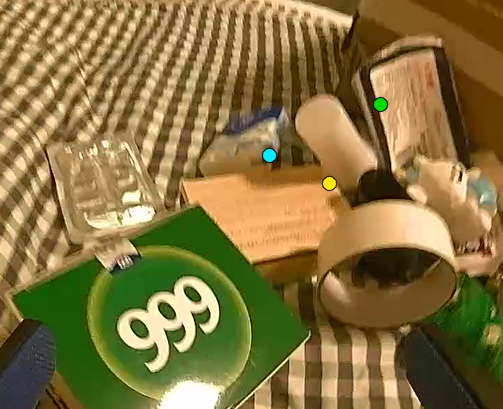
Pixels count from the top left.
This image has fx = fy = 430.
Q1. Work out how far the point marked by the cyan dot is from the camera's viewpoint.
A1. approximately 304 mm

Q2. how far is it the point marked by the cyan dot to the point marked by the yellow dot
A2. approximately 47 mm

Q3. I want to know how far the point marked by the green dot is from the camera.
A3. approximately 300 mm

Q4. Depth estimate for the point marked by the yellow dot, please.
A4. approximately 301 mm

